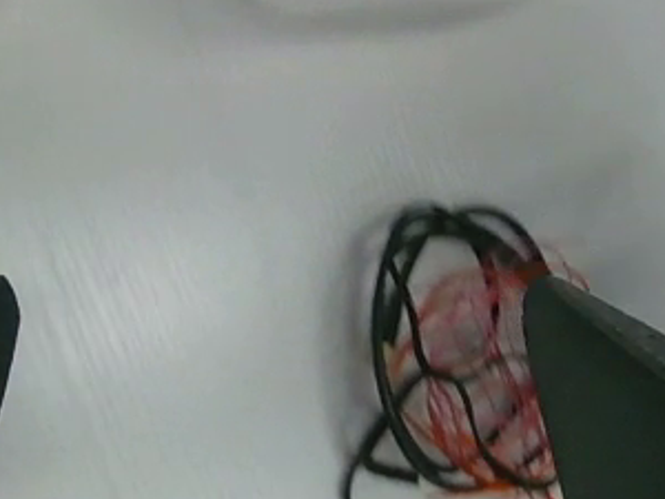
Question: What is the direct line distance between the point at <417, 249> and the point at <45, 25> in cm? Format: JSON
Answer: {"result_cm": 21.4}

Question: If you measured straight from the point at <499, 369> to the point at <189, 418> with a ruler, what would you get in cm? Format: JSON
Answer: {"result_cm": 17.6}

Question: i need the depth for the point at <422, 198>
Measure in cm. Format: JSON
Answer: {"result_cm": 46.8}

Question: At what distance from the camera does the point at <473, 65> appear in cm? Format: JSON
Answer: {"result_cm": 49.4}

Question: Depth to the point at <417, 249>, please. Measure in cm. Format: JSON
Answer: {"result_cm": 45.6}

